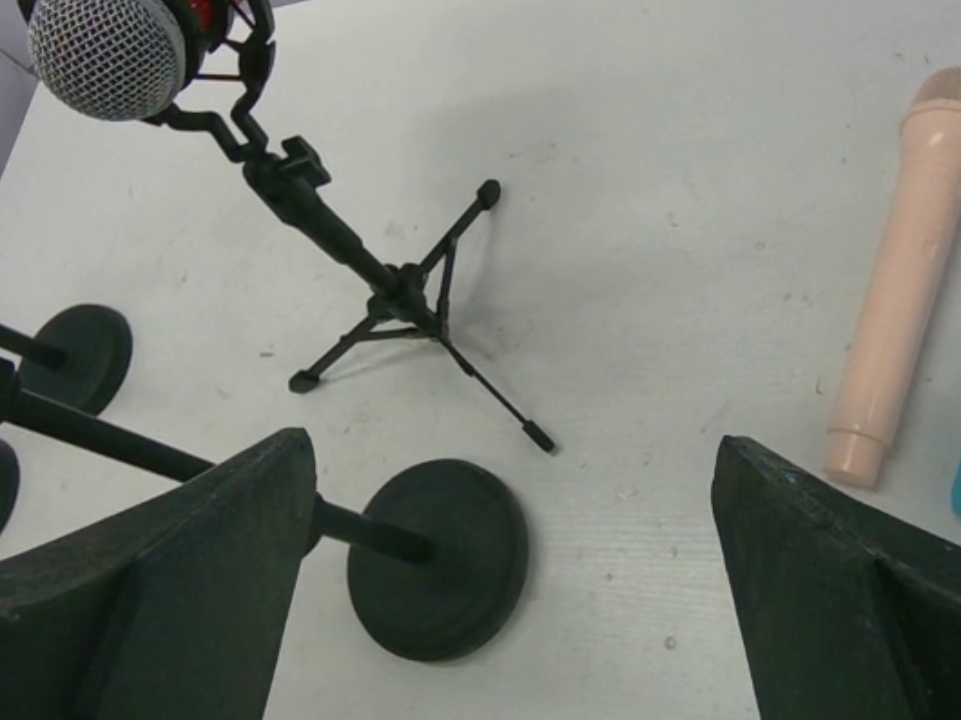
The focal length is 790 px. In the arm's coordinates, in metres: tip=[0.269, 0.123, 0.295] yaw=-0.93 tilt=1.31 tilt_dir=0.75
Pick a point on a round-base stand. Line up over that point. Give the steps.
Round-base stand: pixel (434, 608)
Spot straight below the gripper: (731, 605)
Gap right in the picture ≈ -0.162 m
Gap up in the picture ≈ 0.004 m
Picture right, in the arm's axes = (cos(yaw), sin(yaw)) = (cos(-0.93), sin(-0.93)) = (0.598, -0.802)
Picture up, in the arm's axes = (-sin(yaw), cos(yaw)) = (0.802, 0.598)
Move = gap right × picture right + gap up × picture up = -0.162 × (0.598, -0.802) + 0.004 × (0.802, 0.598) = (-0.094, 0.132) m
Goal = tip + move = (0.269, 0.123) + (-0.094, 0.132) = (0.175, 0.255) m
Distance to move = √((-0.094)² + 0.132²) = 0.162 m
Lined up already (within 0.02 m)? 0.162 ≥ 0.02, so no
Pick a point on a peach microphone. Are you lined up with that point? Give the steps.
Peach microphone: pixel (952, 115)
Spot straight below the gripper: (731, 605)
Gap right in the picture ≈ 0.146 m
Gap up in the picture ≈ 0.236 m
Picture right, in the arm's axes = (cos(yaw), sin(yaw)) = (cos(-0.93), sin(-0.93)) = (0.598, -0.802)
Picture up, in the arm's axes = (-sin(yaw), cos(yaw)) = (0.802, 0.598)
Move = gap right × picture right + gap up × picture up = 0.146 × (0.598, -0.802) + 0.236 × (0.802, 0.598) = (0.277, 0.024) m
Goal = tip + move = (0.269, 0.123) + (0.277, 0.024) = (0.546, 0.147) m
Distance to move = √(0.277² + 0.024²) = 0.278 m
Lined up (within 0.02 m)? 0.278 ≥ 0.02, so no
